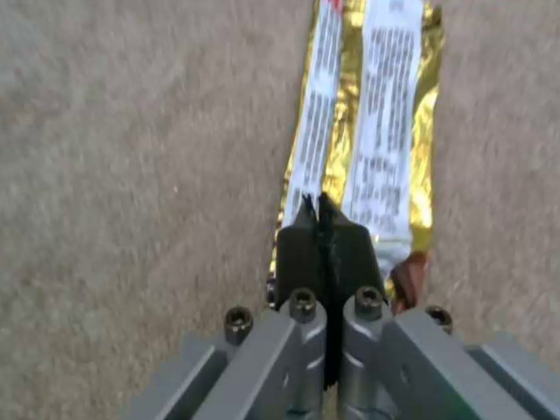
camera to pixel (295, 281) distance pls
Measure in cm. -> About 10.6 cm.
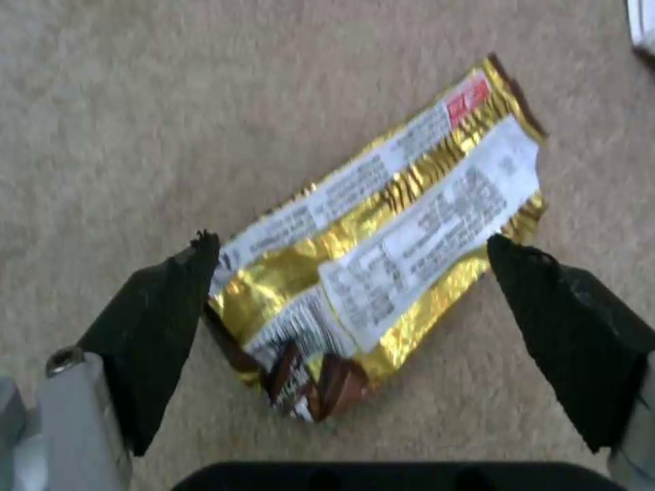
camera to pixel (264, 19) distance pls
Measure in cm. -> About 17.0 cm.
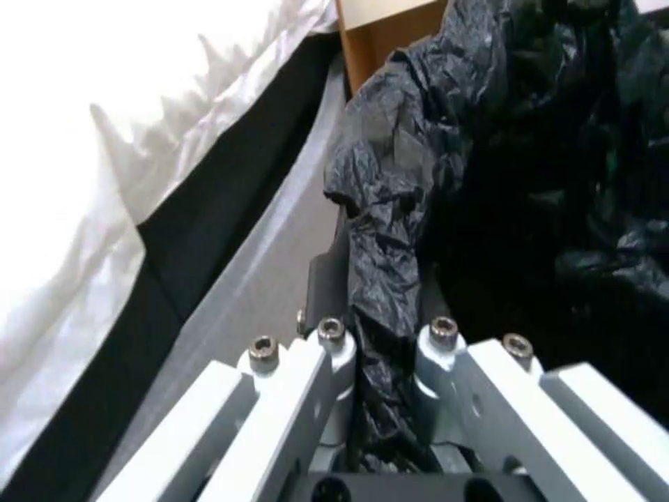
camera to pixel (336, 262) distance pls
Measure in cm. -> About 13.0 cm.
